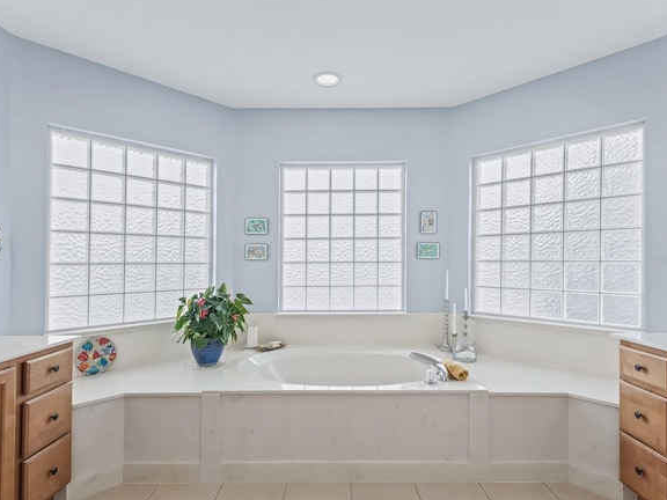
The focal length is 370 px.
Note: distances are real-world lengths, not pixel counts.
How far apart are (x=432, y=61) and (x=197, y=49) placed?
1502 mm

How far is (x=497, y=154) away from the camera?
9.86 feet

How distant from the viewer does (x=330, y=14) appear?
2.00 m

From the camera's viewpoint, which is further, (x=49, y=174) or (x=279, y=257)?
(x=279, y=257)

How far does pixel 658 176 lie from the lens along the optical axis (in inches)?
89.6

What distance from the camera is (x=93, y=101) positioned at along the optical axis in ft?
8.17

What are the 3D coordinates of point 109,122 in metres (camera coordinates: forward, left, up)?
(2.56, 1.56, 0.89)

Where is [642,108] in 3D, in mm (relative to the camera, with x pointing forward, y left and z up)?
(2342, -1917, 878)

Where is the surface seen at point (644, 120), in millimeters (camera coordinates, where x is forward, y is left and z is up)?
(2338, -1930, 799)

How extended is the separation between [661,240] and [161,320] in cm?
340

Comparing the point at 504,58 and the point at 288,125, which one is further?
the point at 288,125

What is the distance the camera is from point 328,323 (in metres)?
3.13

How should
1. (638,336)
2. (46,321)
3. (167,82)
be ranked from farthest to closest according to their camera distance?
(167,82) > (46,321) > (638,336)

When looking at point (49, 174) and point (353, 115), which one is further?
point (353, 115)

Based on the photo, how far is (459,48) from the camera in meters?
2.30

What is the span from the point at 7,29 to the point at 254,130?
162cm

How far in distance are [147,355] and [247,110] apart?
214 cm

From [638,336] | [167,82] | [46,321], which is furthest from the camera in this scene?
[167,82]

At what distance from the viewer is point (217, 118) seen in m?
3.08

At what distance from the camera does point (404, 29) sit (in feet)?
6.95

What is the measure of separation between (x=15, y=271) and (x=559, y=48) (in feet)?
11.8

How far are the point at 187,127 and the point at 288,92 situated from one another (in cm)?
86

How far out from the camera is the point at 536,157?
2846 mm
